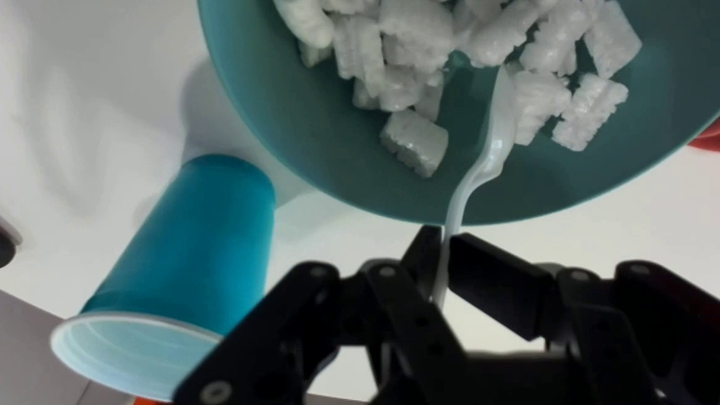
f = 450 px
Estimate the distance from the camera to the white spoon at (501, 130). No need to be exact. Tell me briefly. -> It's 175 mm away.
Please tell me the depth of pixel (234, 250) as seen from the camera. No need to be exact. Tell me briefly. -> 224 mm from the camera.
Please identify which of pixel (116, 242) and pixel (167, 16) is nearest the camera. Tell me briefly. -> Should be pixel (167, 16).
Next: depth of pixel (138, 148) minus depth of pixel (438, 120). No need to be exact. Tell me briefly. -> Looks like 49 mm.
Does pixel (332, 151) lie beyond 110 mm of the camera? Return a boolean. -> True
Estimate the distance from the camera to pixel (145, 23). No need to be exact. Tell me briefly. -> Its depth is about 212 mm.
